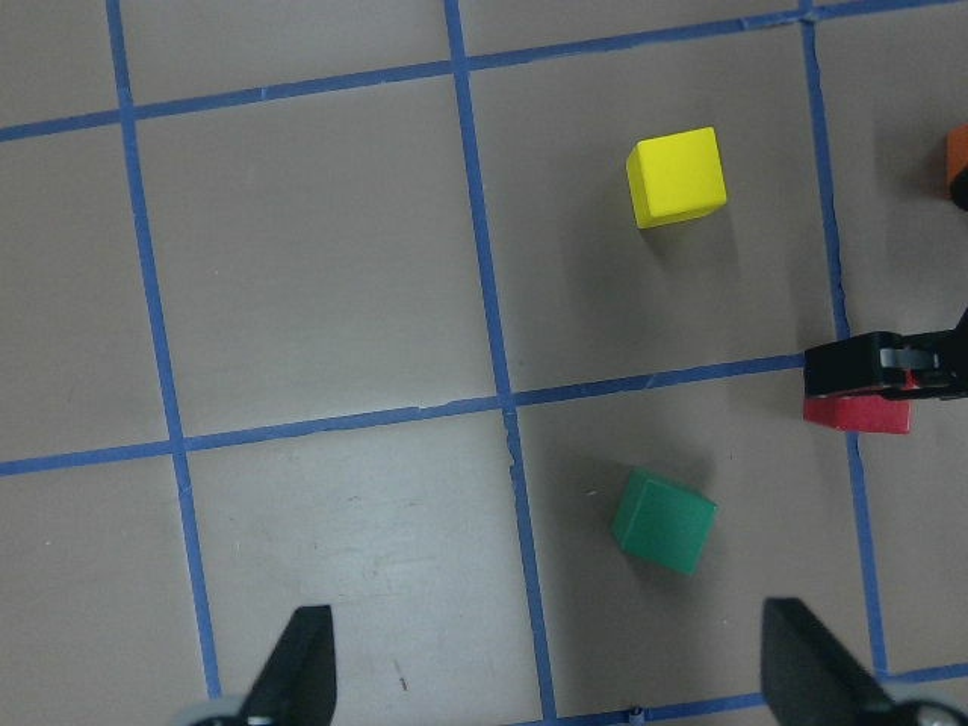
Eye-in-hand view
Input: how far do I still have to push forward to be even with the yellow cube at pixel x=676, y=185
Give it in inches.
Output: 11.8 inches
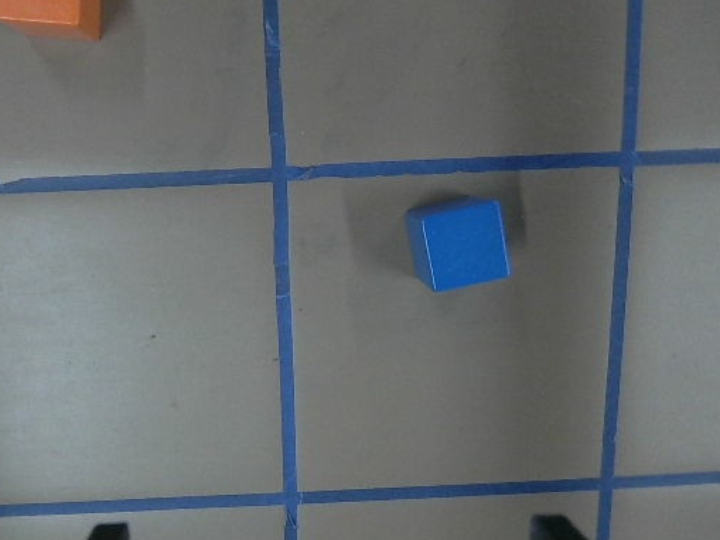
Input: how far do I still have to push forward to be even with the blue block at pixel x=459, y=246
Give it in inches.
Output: 10.1 inches
